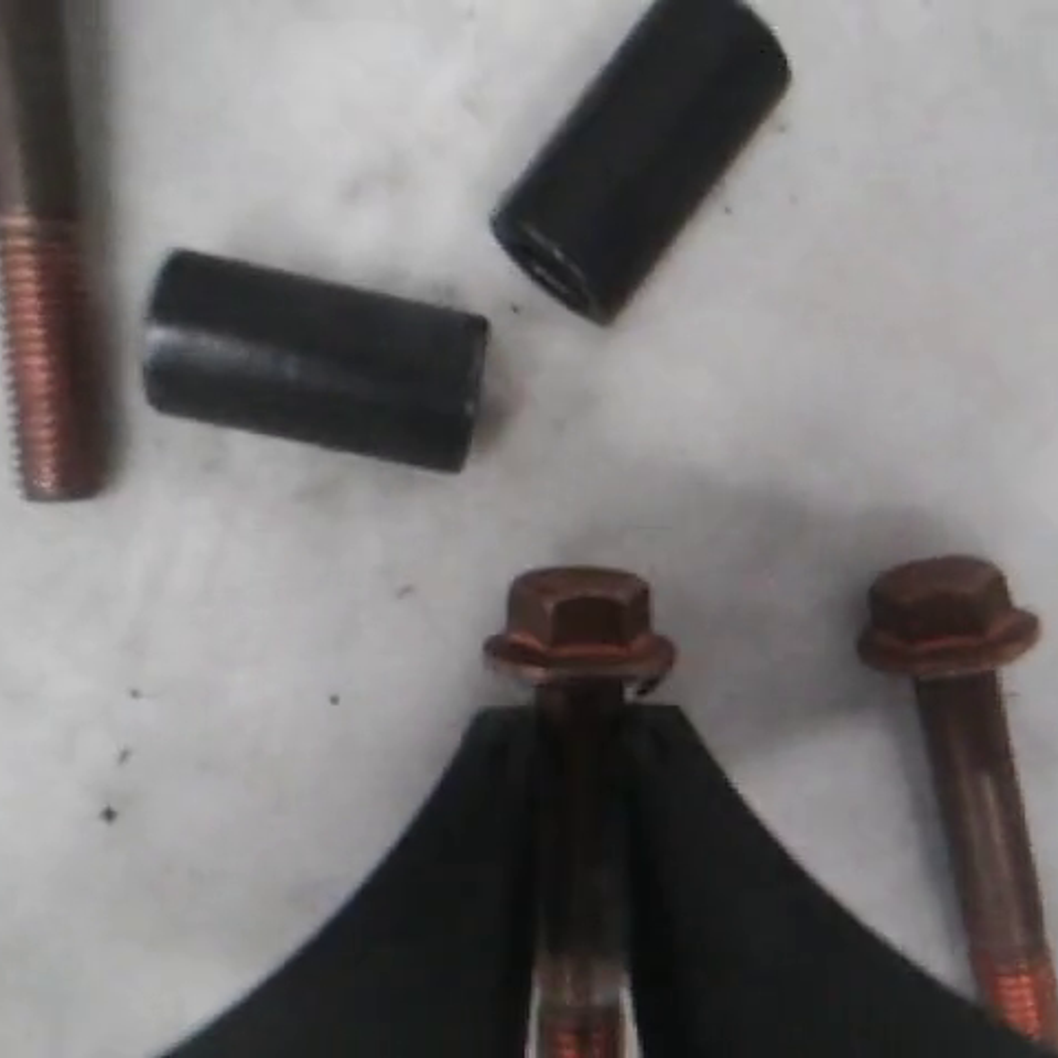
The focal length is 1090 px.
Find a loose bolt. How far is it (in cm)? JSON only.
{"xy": [955, 748], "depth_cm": 13.1}
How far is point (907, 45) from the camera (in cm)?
14.1
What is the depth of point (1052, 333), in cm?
14.5
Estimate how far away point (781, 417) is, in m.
0.142
